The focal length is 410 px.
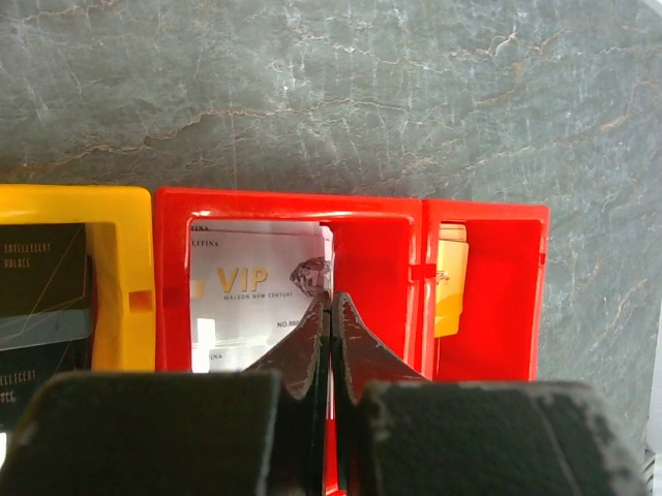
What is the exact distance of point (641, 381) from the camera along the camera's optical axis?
65.1 centimetres

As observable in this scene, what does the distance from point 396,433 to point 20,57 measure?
207mm

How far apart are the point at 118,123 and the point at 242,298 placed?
99mm

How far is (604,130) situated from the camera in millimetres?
476

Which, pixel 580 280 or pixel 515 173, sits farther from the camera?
pixel 580 280

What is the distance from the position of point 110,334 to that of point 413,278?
0.419 ft

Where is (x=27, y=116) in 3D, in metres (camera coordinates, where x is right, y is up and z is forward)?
(-0.127, 0.055, 0.164)

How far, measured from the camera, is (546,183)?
409 millimetres

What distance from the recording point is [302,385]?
69mm

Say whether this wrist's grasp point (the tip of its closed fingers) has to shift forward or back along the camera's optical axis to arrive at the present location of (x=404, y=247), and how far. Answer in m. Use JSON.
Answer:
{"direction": "forward", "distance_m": 0.041}

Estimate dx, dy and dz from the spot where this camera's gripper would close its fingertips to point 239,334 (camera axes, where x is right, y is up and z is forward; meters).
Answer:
(-0.047, -0.023, 0.054)

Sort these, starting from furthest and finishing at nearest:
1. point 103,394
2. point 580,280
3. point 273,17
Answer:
point 580,280, point 273,17, point 103,394

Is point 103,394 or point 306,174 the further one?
point 306,174

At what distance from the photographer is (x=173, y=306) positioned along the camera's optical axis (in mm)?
130

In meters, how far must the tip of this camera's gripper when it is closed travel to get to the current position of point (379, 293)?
0.057

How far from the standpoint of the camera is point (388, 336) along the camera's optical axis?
7.87 inches

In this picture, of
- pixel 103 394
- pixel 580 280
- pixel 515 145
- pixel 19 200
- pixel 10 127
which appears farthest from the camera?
pixel 580 280

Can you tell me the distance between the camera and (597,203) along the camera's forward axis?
1.583 feet

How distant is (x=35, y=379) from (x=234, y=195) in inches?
4.28

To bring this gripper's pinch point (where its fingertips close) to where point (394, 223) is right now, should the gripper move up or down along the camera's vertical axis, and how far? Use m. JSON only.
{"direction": "up", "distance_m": 0.032}

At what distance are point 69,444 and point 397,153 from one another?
27.4 cm

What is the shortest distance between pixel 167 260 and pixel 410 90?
0.223 meters

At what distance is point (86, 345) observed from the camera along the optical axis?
6.49 inches

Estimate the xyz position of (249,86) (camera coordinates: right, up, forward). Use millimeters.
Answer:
(-47, 88, 218)

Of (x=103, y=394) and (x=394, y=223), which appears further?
(x=394, y=223)

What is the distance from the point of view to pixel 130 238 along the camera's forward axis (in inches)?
4.73

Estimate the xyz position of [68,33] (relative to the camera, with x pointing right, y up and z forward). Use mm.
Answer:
(-113, 91, 169)
